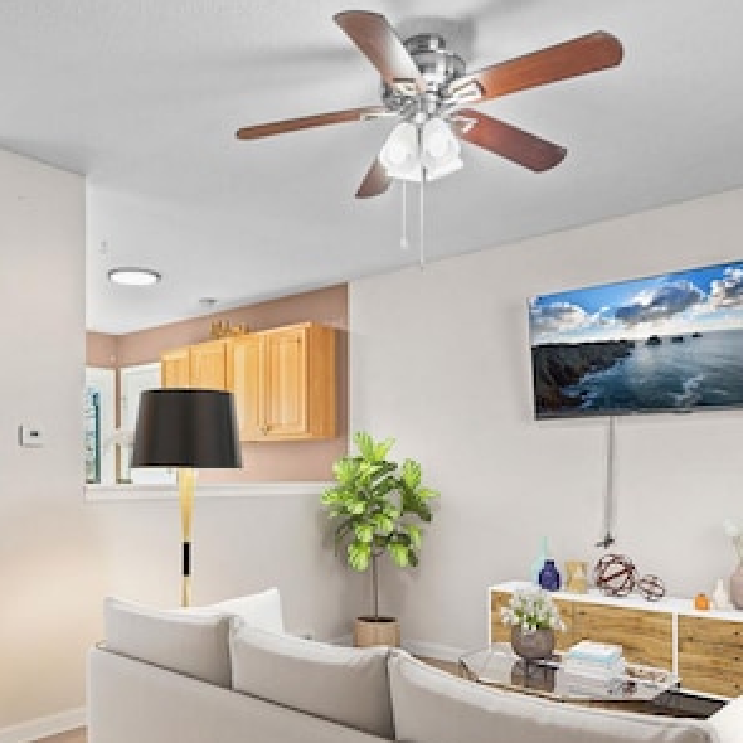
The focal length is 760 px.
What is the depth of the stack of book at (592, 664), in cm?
306.2
